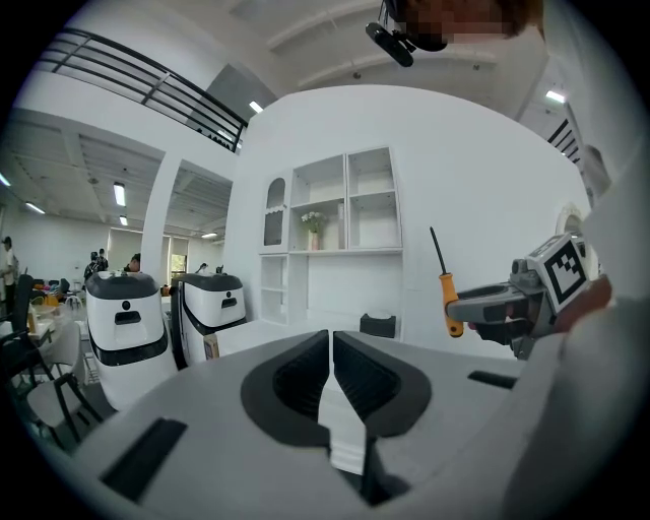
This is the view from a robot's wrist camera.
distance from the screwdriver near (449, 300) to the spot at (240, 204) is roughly 2.04 m
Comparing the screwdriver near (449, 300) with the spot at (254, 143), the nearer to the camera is the screwdriver near (449, 300).
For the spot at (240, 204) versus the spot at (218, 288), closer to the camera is the spot at (218, 288).
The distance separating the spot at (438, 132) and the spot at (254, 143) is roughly 2.12 m.
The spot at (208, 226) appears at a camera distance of 4.29 m.
